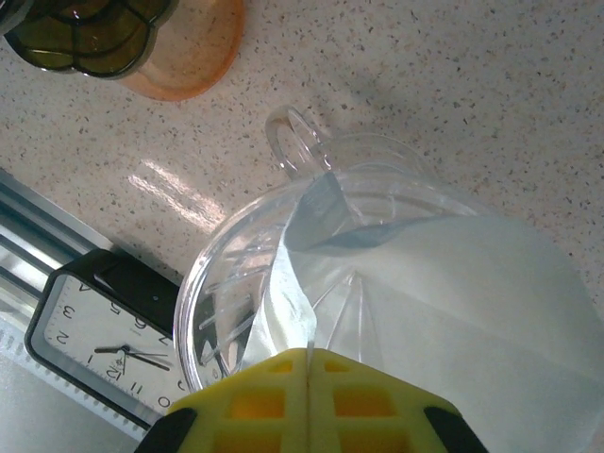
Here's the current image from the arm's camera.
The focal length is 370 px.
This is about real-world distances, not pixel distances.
Prompt: I want to know how far point (557,214) is from point (447,113).
Response: 10.0cm

Prompt: Point (447,113) is less than 12cm from camera, true? Write 1 for yes and 0 for no.
Response: 0

Prompt: Tell me how far into the scene point (274,81) sits, measured from the camera.
Response: 24.6cm

Prompt: Say whether point (107,403) sits closer to the lens than point (451,18) does. Write 1 for yes and 0 for no.
Response: 0

Prompt: depth from camera for point (298,167)
Response: 26.0cm

Prompt: Along the viewing direction, how far away is point (159,45)?
Response: 24.8cm

Prompt: Checking: how far is point (557,214) from my camera right now?
Response: 24.3cm

